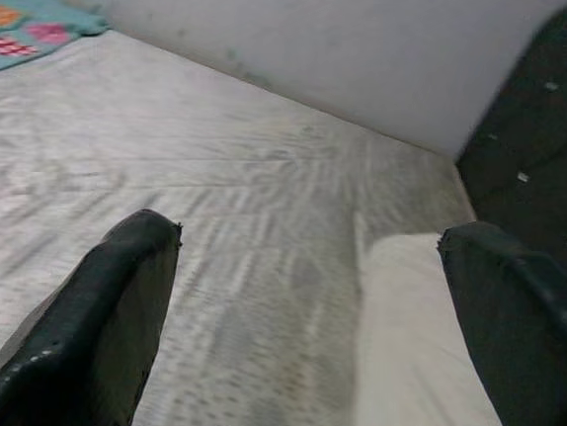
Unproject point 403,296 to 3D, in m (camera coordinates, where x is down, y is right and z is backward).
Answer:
(0.116, 0.167, -0.560)

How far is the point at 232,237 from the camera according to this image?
0.69m

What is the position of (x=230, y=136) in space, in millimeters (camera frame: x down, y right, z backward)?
(-186, -130, -989)

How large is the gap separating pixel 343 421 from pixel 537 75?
37.50 inches

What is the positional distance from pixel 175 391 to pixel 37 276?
238 mm

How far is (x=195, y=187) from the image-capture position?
778mm

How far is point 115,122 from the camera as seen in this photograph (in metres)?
0.88

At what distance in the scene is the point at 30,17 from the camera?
1.18m

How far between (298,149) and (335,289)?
0.47 m

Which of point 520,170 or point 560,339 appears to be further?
point 520,170

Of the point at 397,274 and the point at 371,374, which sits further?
the point at 397,274

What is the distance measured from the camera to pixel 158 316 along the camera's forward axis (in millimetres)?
87

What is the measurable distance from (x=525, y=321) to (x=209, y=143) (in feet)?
2.97

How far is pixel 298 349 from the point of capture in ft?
1.83

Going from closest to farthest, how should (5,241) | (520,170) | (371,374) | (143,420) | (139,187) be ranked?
(143,420) → (371,374) → (5,241) → (139,187) → (520,170)

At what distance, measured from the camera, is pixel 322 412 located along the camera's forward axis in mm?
496

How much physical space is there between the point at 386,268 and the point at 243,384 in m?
0.29

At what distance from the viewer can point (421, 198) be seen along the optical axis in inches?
40.79

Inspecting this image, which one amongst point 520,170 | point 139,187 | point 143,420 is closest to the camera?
point 143,420

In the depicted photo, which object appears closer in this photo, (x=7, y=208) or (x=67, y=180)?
(x=7, y=208)

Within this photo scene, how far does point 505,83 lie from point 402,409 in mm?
1076

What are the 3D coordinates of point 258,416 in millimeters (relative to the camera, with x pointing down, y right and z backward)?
(237, -29, -464)

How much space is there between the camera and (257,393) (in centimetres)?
48.6
